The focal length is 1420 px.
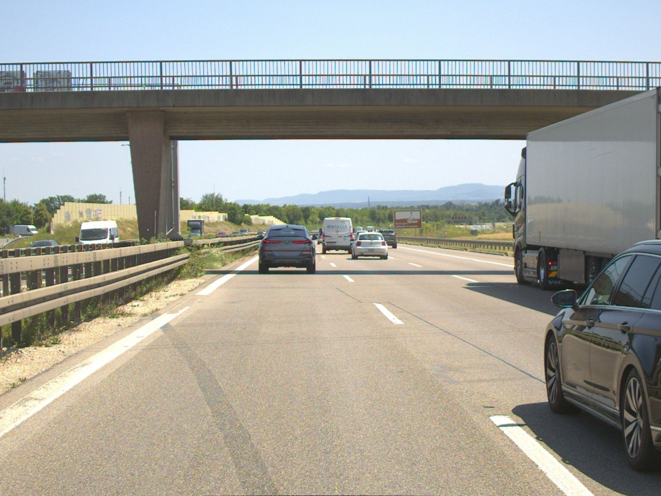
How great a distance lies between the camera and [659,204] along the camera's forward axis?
24995mm

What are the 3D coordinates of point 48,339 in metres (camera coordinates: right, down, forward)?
(-3.71, 1.19, 18.61)

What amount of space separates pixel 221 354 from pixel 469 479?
29.9 ft

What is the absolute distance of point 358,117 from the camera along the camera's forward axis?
49.7 meters

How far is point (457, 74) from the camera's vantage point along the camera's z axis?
4886 centimetres

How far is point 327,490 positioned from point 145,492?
3.59 feet

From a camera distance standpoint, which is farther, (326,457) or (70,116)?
(70,116)

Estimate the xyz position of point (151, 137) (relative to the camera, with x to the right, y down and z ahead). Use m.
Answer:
(-6.23, -3.83, 49.29)

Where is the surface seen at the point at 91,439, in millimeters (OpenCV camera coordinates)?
(-1779, 1412, 10508)

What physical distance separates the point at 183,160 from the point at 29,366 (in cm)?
4275

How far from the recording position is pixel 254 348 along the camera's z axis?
18773 mm

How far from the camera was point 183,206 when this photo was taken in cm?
5886

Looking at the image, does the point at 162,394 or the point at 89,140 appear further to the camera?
the point at 89,140

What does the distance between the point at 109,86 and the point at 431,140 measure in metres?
14.8

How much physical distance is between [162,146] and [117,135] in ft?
5.61

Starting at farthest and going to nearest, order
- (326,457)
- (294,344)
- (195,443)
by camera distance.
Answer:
(294,344) → (195,443) → (326,457)

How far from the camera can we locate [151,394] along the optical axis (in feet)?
44.5

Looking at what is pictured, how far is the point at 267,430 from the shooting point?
11035 millimetres

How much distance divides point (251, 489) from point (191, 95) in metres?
40.6

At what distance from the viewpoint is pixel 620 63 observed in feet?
160

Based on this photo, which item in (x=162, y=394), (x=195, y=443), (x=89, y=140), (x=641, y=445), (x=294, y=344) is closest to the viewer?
(x=641, y=445)

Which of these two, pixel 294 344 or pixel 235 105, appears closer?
pixel 294 344

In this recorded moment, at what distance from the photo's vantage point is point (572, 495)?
330 inches
